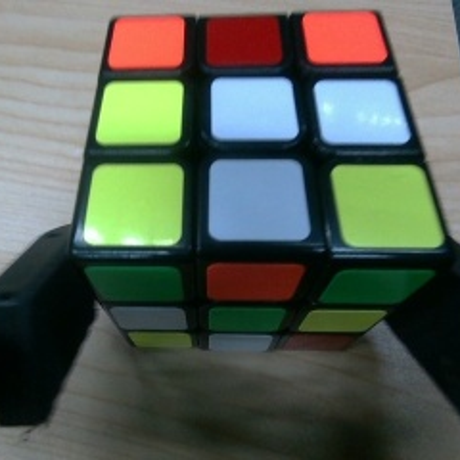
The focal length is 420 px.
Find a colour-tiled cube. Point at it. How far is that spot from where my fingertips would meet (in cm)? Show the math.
Where the fingertips would meet: at (229, 254), depth ~ 11.2 cm
Colour-tiled cube: at (261, 236), depth ~ 5.7 cm
Ahead = object depth - fingertip depth = 5.7 - 11.2 = -5.5 cm
Right of the fingertips ~ 0.0 cm
Down from the fingertips ~ -0.6 cm
Distance = sqrt(ahead**2 + right**2 + down**2) = sqrt((-5.5)**2 + 0.0**2 + (-0.6)**2) = 5.5 cm
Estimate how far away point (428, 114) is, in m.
0.145
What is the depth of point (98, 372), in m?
0.107
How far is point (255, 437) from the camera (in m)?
0.098
